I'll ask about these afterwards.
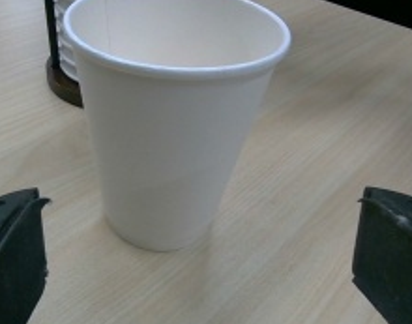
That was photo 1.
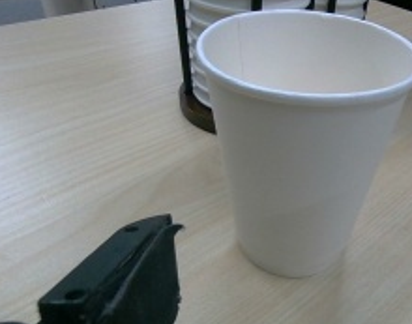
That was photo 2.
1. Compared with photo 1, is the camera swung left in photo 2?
yes
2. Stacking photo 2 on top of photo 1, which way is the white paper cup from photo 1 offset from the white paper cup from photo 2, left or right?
left
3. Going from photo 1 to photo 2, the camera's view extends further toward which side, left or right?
left
